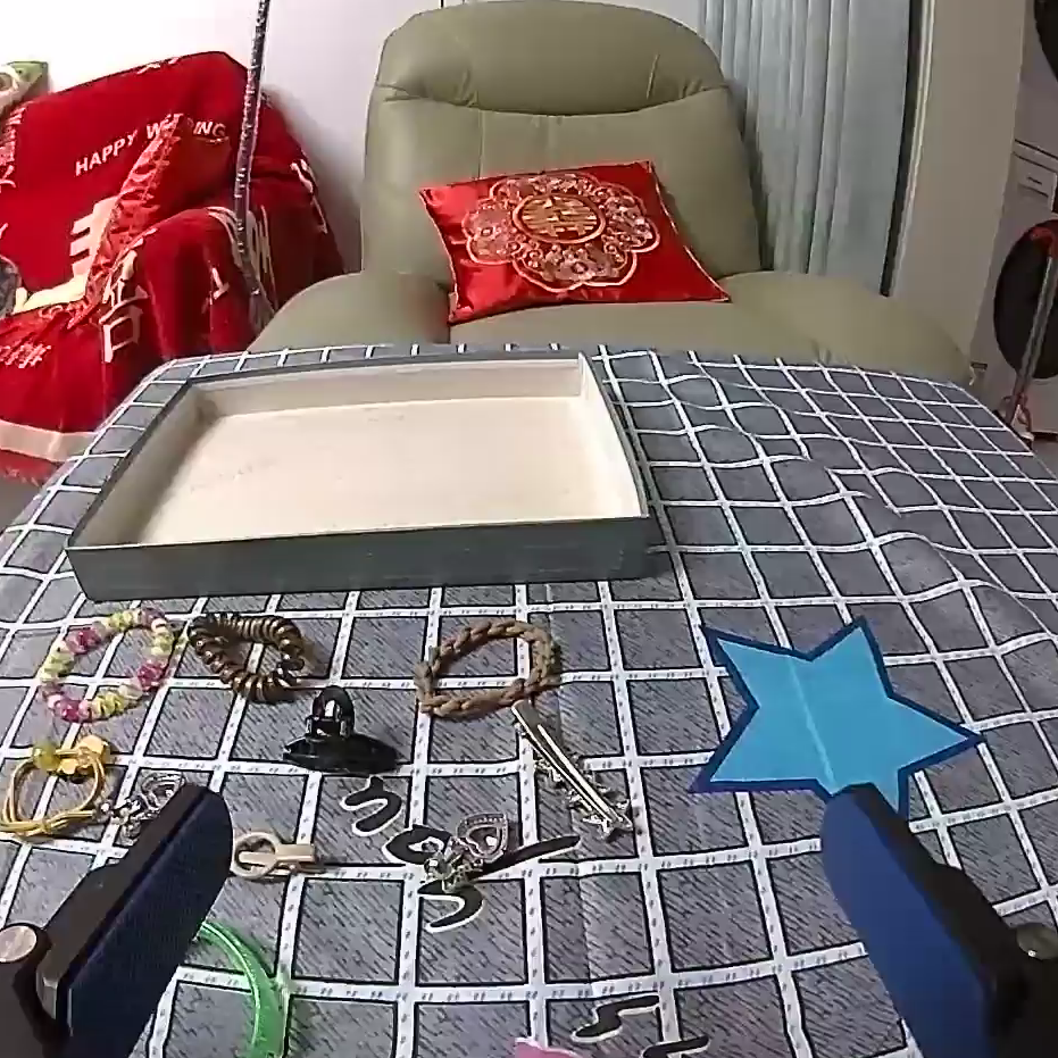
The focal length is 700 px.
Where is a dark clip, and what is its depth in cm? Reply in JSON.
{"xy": [330, 749], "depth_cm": 24.2}
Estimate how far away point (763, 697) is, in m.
0.28
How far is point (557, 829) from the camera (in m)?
0.23
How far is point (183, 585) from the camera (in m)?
0.32
